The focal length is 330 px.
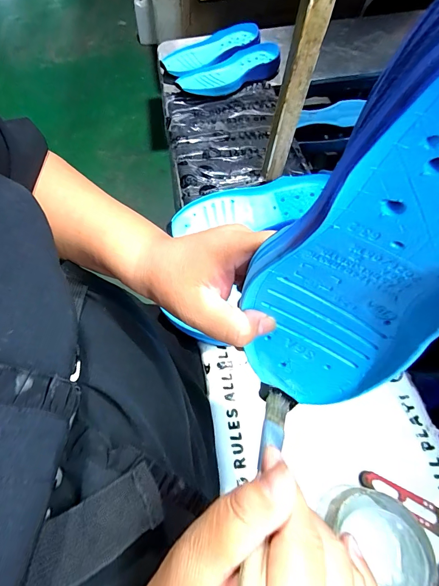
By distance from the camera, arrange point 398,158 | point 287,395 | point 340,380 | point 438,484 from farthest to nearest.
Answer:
point 438,484, point 287,395, point 340,380, point 398,158

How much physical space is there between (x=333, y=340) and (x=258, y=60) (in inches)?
28.54

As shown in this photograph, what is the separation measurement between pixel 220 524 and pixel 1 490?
96 millimetres

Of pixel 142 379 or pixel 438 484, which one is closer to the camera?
pixel 142 379

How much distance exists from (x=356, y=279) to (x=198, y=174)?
0.46m

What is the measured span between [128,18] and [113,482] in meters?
2.56

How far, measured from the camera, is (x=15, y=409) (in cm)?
14.5

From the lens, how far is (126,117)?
5.139 ft

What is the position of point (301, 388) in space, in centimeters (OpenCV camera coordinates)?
(5.4, 6.2, 25.4)

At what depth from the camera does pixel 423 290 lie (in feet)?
0.50

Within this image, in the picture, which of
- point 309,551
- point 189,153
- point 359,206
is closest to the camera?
point 359,206

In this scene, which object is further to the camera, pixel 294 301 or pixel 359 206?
pixel 294 301

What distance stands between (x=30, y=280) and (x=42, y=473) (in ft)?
0.30

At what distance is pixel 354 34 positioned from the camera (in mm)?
766

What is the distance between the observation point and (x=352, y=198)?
0.421ft

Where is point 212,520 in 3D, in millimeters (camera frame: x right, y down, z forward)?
(-6, 102, 172)

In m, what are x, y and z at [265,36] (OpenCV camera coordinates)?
(0.117, -0.681, 0.797)

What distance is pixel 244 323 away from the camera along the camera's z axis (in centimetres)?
20.8

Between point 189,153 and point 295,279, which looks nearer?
point 295,279

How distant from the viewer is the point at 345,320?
0.20 m

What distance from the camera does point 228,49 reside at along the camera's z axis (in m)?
0.68

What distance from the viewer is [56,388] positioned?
160 millimetres

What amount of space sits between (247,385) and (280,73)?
67.8 cm
